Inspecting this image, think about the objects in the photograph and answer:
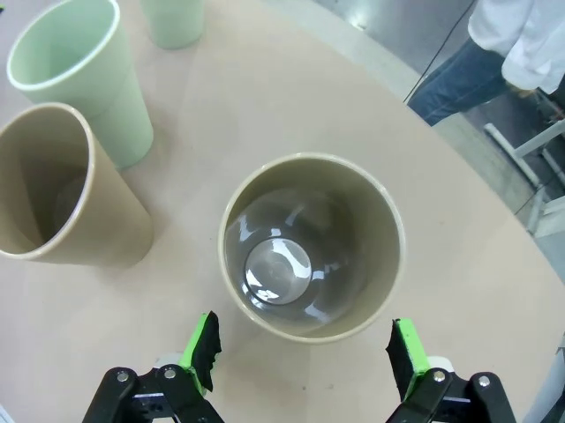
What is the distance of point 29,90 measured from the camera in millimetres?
136

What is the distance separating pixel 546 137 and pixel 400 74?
0.882 meters

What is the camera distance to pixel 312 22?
149.7cm

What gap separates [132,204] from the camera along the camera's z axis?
21.2 cm

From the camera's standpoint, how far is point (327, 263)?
0.232 metres

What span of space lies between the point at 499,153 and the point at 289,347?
5.823 ft

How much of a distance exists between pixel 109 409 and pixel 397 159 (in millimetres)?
344

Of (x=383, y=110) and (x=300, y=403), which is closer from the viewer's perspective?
(x=300, y=403)

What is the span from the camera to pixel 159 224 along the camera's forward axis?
288mm

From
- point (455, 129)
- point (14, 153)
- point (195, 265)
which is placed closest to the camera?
point (14, 153)

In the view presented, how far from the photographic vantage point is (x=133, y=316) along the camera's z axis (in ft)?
0.874

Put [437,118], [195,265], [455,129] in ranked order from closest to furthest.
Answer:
1. [195,265]
2. [437,118]
3. [455,129]

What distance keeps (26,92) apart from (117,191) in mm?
92

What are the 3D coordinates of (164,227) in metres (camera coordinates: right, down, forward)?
(-0.112, 0.006, 0.288)

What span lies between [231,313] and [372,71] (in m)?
1.542

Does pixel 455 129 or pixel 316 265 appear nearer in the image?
pixel 316 265

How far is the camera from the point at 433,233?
321 mm

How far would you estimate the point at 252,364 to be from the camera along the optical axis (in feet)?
0.888

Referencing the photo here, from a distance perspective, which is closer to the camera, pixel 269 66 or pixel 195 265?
pixel 195 265

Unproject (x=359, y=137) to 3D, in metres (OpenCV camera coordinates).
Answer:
(0.086, -0.093, 0.335)

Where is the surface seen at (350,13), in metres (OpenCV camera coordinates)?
(0.399, -1.225, 1.558)

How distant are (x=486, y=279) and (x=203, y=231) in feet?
1.063

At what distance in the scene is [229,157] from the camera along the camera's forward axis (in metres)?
0.311
